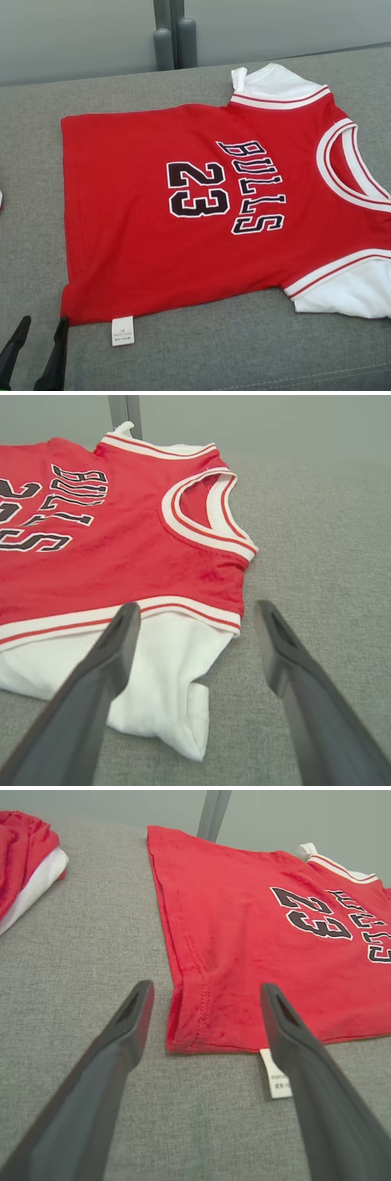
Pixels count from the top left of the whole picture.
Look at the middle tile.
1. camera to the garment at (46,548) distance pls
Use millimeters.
Roughly 223 millimeters from the viewpoint.
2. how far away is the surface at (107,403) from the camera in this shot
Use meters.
It's about 0.635 meters away.
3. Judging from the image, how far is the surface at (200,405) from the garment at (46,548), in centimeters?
Close to 59.5 centimeters.
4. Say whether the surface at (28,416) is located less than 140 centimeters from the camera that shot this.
Yes
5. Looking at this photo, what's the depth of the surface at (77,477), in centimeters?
The camera is 30.5 centimeters from the surface at (77,477).
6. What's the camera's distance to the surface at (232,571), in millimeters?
Its depth is about 207 millimeters.
